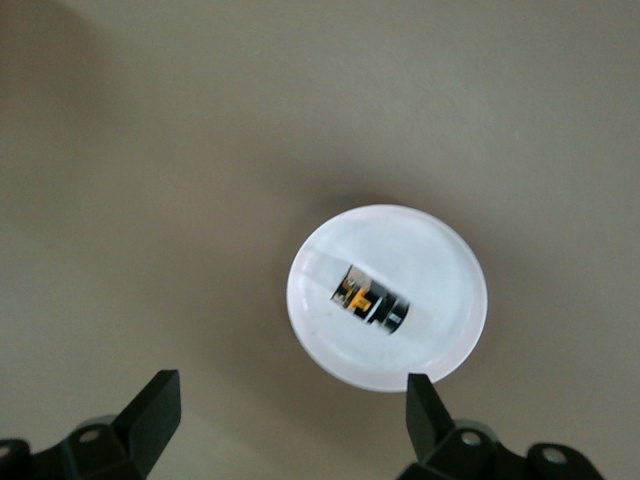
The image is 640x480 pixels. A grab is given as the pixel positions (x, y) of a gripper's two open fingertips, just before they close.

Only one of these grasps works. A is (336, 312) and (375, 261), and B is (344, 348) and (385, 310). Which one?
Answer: A

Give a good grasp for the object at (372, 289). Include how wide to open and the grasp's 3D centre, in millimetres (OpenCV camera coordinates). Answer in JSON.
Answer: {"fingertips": [[351, 318], [392, 274]], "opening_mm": 61, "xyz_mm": [47, 53, 370]}

